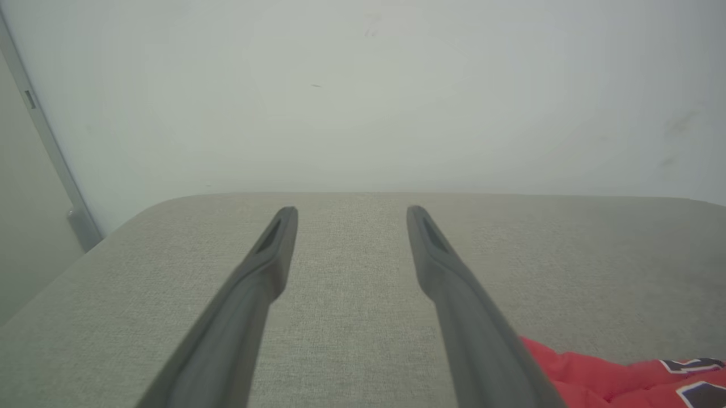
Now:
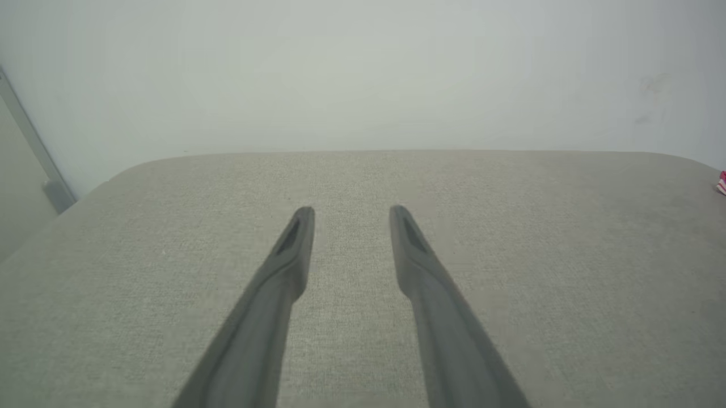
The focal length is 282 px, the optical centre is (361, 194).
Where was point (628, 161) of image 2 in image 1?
[659, 212]
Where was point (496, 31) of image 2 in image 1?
[518, 77]
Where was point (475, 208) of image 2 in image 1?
[505, 267]
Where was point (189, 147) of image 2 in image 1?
[212, 181]
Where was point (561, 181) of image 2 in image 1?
[592, 235]
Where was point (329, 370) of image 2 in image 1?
out of view
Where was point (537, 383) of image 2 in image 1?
out of view
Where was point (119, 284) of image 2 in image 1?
[143, 344]
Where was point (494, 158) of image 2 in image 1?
[520, 207]
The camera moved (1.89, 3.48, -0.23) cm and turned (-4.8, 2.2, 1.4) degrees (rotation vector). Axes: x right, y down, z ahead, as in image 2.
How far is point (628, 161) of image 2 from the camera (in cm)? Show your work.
Same point in image 1: (659, 212)
Lens distortion: too large to triangulate
Estimated depth ~ 45.9 cm
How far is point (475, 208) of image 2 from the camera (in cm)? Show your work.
Same point in image 1: (505, 267)
Lens distortion: small
Corrected for the turn = (505, 267) rotated by (4.8, -2.2, -1.4) degrees = (491, 238)
Shift in y = 238 - 208 = 30 px
Pixels from centre = 238 - 194 = 44 px
Depth = (focal length * move down - pixels from centre * move ahead) / shift = (282 * 3.48 - 44 * (-0.23)) / 30 = (981.36 - (-10.12)) / 30 = 991.48 / 30 = 33.0 cm
